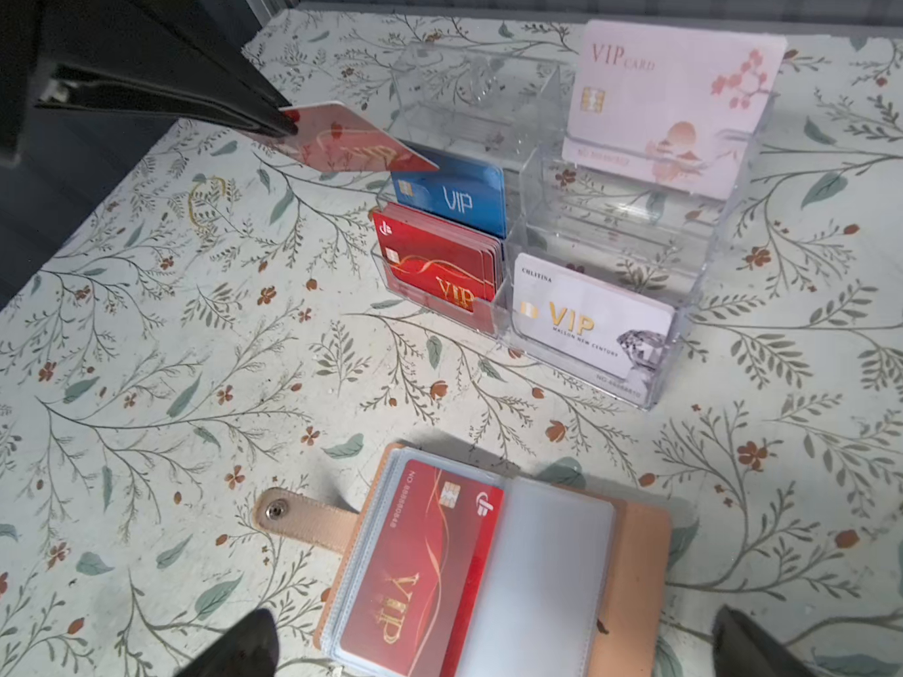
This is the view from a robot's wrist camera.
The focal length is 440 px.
Does a tool sliding straight from the red VIP card at <408, 620> to the white VIP card at <587, 317> move toward the image's left edge? no
Which side of the red VIP card at <408, 620>, left or right in the image, would need padding to protect it from a sideways knock against the white VIP card at <587, 317>? right
If you cropped inward from the right edge of this photo, which would be cut off first, the pink VIP card at <671, 90> or the blue VIP card at <461, 191>? the pink VIP card
Compared with the red VIP card at <408, 620>, does the pink VIP card at <671, 90> have more room between it and the photo's top edge? no
What sign is the pink VIP card at <671, 90>'s horizontal offset from centre if rightward counts as positive, positive or negative? positive
